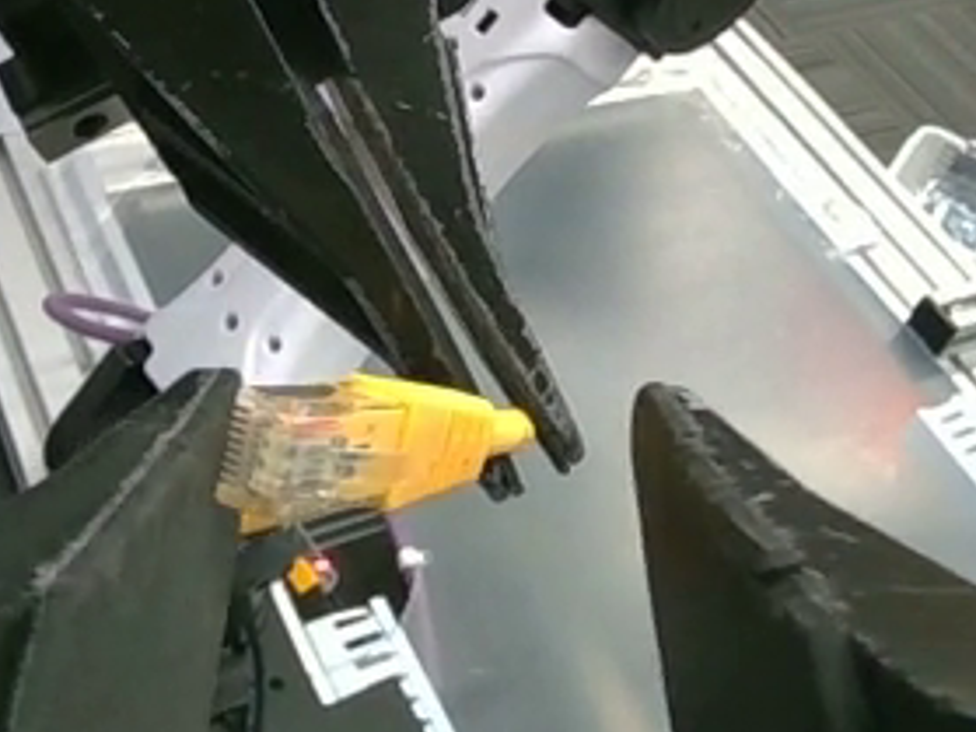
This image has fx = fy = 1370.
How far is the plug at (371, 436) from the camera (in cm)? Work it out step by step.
True span ≈ 1.6 cm
Edge pixels: (363, 371), (382, 513)
Span in the image = sqrt((382 - 363)^2 + (513 - 371)^2) = 143 px
Depth = focal length * true span / span in the image = 1370 * 1.6 / 143 = 15.3 cm
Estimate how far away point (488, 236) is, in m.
0.192
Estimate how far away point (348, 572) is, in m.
0.619
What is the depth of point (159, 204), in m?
0.759
